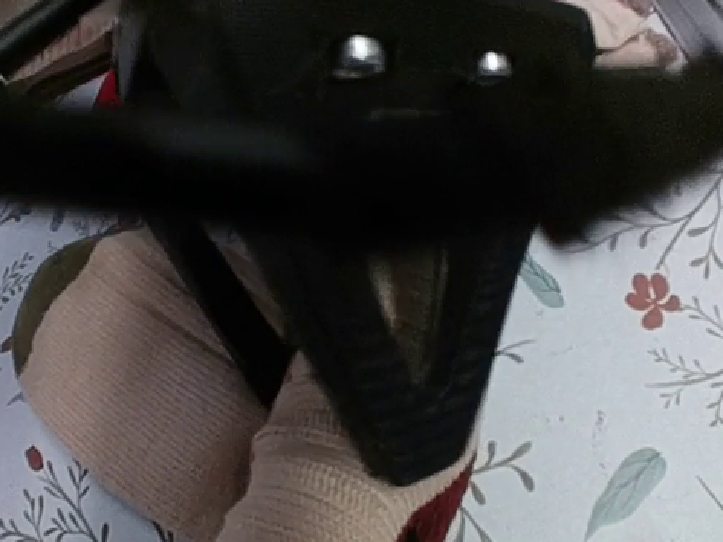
Give me the depth of the beige cuff at (306, 516). Use cm. Roughly is fine. 7 cm
Give me the range from the camera to the spot at (188, 327). Use cm. Roughly is fine. 13 cm
Could you work out the distance between the beige cuff at (306, 516) and the spot at (309, 461), in cm? Roughly is fine. 1 cm
distance camera the spot at (583, 490)
Use cm. Roughly is fine. 11 cm
Let me know the depth of the spot at (43, 412). Use cm. Roughly is fine. 14 cm
